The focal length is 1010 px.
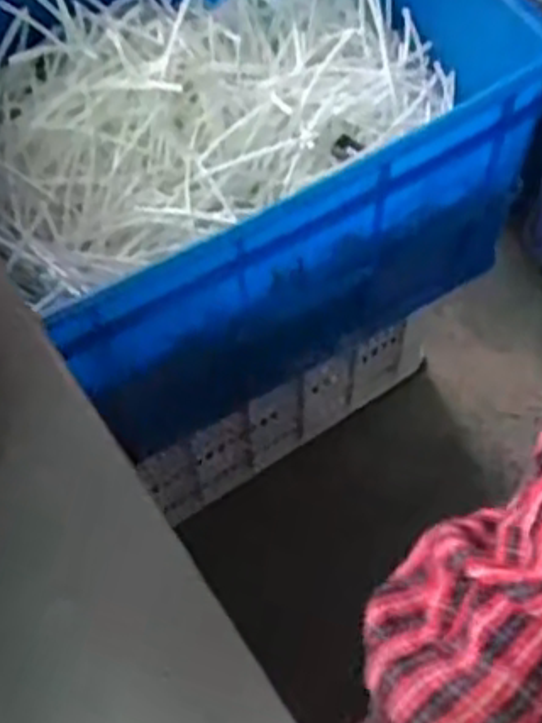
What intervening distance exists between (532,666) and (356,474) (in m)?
1.06

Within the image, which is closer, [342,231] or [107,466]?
[107,466]

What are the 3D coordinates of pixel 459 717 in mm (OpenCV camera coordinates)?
(66, 124, 342)

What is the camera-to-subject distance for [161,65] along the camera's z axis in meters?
1.02

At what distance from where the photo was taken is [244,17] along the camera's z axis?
1.09 meters

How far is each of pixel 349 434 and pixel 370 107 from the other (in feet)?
1.64

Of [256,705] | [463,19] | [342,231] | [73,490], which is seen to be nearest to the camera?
[256,705]

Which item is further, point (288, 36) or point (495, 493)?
point (495, 493)

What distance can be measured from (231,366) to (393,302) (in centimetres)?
21.8

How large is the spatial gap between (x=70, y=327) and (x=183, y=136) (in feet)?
1.01

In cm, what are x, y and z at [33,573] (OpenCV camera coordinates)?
(-13.5, 12.0, 56.8)

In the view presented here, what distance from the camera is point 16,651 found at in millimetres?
557

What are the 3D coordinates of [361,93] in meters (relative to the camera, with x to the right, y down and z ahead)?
(0.093, -0.271, 1.051)

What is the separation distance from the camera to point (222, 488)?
1382 millimetres

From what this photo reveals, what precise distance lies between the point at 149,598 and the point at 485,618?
253 millimetres

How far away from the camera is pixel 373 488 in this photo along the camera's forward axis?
140.8 centimetres

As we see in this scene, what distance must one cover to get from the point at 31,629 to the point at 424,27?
0.77 metres

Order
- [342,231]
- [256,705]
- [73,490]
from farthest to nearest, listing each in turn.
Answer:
1. [342,231]
2. [73,490]
3. [256,705]

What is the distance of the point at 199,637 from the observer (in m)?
0.55

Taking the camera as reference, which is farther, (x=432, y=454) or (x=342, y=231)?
(x=432, y=454)

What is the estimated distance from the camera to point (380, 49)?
1.09 metres

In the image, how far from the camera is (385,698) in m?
0.36

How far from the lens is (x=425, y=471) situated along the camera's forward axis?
1417mm
